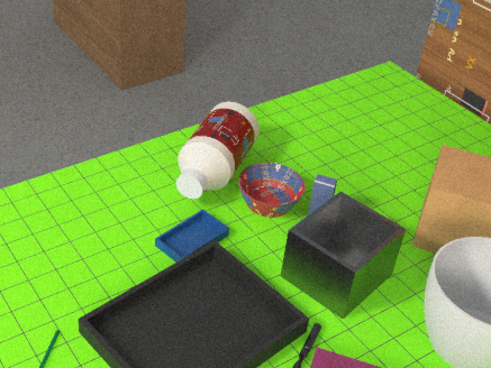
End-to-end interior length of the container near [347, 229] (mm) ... 72 mm
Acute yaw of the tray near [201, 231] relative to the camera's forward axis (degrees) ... 38°
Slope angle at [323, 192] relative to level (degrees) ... 90°
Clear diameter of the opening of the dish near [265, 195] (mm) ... 67 mm
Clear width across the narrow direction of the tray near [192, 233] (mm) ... 34 mm
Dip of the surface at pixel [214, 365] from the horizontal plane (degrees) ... 0°
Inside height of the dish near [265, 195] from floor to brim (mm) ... 24 mm
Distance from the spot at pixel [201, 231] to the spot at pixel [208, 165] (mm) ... 69 mm
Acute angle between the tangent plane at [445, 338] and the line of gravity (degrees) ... 11°
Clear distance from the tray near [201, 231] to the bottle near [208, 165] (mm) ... 13 mm
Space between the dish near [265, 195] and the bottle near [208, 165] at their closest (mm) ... 7 mm
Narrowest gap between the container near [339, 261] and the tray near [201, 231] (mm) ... 72 mm
